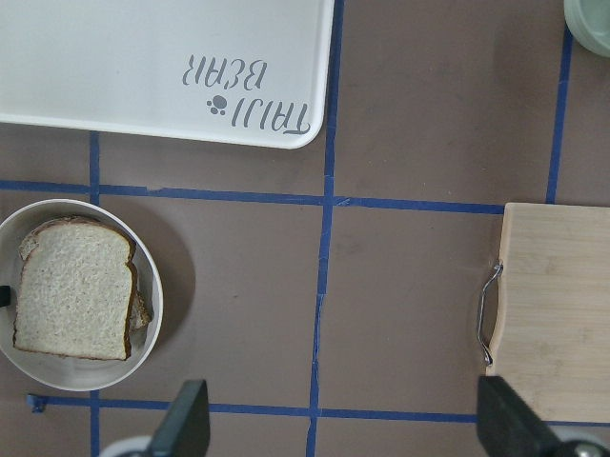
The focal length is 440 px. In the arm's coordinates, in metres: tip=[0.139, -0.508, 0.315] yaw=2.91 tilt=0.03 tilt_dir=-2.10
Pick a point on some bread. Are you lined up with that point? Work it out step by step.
Bread: pixel (72, 301)
Going straight down, the gripper lands at: (316, 262)
Offset right in the picture ≈ -0.250 m
Offset up in the picture ≈ -0.031 m
Picture right, in the arm's axes = (cos(yaw), sin(yaw)) = (cos(2.91), sin(2.91)) = (-0.973, 0.230)
Picture up, in the arm's axes = (-sin(yaw), cos(yaw)) = (-0.230, -0.973)
Move = offset right × picture right + offset up × picture up = -0.250 × (-0.973, 0.230) + (-0.031) × (-0.230, -0.973) = (0.250, -0.027) m
Goal = tip + move = (0.139, -0.508) + (0.250, -0.027) = (0.389, -0.535) m
Distance to move = √(0.250² + (-0.027)²) = 0.251 m
Lined up (within 0.02 m)? 0.251 ≥ 0.02, so no
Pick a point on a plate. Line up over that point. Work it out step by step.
Plate: pixel (86, 376)
Going straight down, the gripper lands at: (316, 262)
Offset right in the picture ≈ -0.250 m
Offset up in the picture ≈ -0.117 m
Picture right, in the arm's axes = (cos(yaw), sin(yaw)) = (cos(2.91), sin(2.91)) = (-0.973, 0.230)
Picture up, in the arm's axes = (-sin(yaw), cos(yaw)) = (-0.230, -0.973)
Move = offset right × picture right + offset up × picture up = -0.250 × (-0.973, 0.230) + (-0.117) × (-0.230, -0.973) = (0.270, 0.056) m
Goal = tip + move = (0.139, -0.508) + (0.270, 0.056) = (0.409, -0.452) m
Distance to move = √(0.270² + 0.056²) = 0.276 m
Already lined up (within 0.02 m)? 0.276 ≥ 0.02, so no
